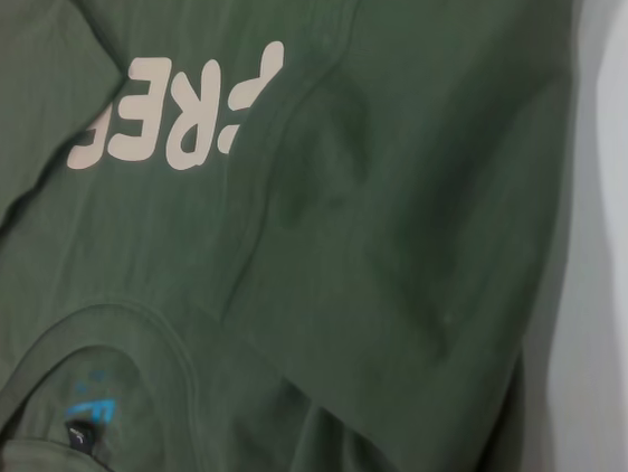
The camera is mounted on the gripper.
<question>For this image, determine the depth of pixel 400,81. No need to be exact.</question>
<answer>It's about 9 in away.</answer>
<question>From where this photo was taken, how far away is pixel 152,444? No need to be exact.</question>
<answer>Somewhere near 11 in.</answer>
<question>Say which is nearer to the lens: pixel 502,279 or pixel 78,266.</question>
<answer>Closer: pixel 502,279</answer>
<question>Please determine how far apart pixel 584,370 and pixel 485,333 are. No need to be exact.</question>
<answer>Estimated: 1 in.</answer>
